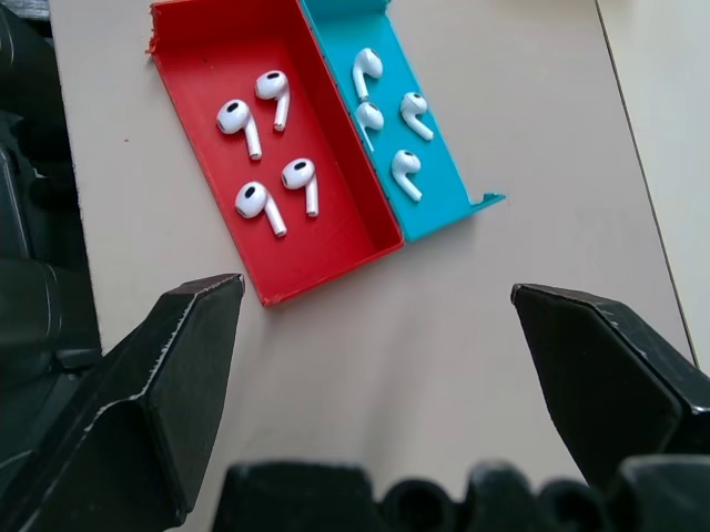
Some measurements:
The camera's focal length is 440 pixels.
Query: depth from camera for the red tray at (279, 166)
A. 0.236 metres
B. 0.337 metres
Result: A. 0.236 metres
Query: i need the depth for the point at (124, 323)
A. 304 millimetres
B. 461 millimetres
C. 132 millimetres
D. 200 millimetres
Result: D. 200 millimetres
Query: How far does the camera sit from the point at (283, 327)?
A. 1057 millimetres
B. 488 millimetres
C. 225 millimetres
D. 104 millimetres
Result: C. 225 millimetres
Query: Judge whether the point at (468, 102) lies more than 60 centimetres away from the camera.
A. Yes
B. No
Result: B. No
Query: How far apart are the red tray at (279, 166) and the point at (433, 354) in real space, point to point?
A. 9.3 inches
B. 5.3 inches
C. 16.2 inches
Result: B. 5.3 inches
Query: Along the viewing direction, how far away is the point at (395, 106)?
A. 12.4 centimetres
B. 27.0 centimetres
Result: B. 27.0 centimetres
